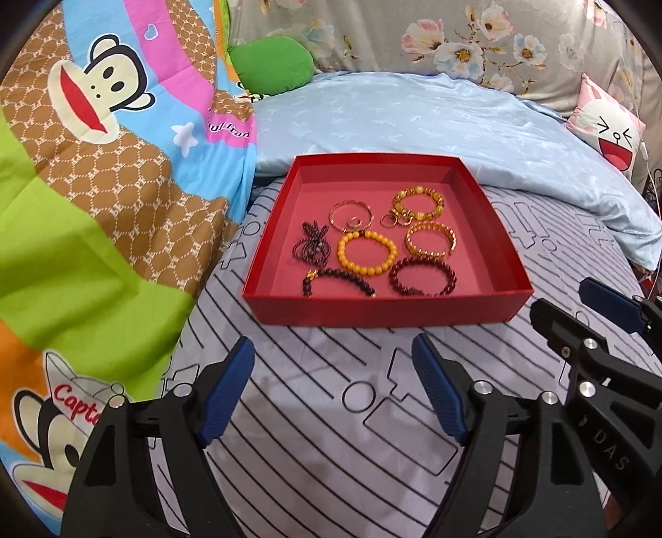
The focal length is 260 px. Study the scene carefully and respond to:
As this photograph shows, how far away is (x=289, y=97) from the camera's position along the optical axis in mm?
654

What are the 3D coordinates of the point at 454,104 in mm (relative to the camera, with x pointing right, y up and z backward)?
(355, 475, -556)

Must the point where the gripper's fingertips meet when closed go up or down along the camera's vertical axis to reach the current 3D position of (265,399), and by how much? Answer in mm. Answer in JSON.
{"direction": "down", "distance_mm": 69}

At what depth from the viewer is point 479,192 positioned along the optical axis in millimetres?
258

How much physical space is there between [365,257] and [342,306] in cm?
9.3

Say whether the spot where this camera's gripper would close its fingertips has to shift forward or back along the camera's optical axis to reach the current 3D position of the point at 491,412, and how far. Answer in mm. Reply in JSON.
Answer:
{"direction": "back", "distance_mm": 74}

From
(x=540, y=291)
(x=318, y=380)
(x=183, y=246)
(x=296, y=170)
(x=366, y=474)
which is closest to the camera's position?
(x=366, y=474)

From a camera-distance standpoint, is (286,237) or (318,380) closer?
(318,380)

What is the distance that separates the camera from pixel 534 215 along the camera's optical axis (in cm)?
28.9

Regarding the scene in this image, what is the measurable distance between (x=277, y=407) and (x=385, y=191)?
29.6 centimetres

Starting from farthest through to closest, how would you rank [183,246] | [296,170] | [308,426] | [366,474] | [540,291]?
[296,170] → [183,246] → [540,291] → [308,426] → [366,474]

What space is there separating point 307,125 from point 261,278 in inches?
14.33

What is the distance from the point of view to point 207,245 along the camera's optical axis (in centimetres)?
28.8

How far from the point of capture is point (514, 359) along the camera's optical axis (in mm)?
172

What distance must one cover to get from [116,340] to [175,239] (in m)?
0.147

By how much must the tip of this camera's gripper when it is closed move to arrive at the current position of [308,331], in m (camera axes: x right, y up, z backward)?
(-0.019, -0.019, -0.087)

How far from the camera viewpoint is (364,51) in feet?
2.409

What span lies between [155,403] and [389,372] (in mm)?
165

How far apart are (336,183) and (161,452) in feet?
1.297

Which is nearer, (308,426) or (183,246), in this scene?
(308,426)

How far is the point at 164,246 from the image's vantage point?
0.268 m

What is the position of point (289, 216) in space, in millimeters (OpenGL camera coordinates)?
(-52, 65, -308)

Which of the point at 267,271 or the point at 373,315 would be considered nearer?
the point at 373,315

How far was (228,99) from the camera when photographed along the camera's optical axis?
18.58 inches

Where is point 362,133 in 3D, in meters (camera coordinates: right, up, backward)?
(0.055, 0.237, -0.398)

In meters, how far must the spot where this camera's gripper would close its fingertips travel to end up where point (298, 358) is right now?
0.086

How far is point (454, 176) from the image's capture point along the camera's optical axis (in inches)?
12.88
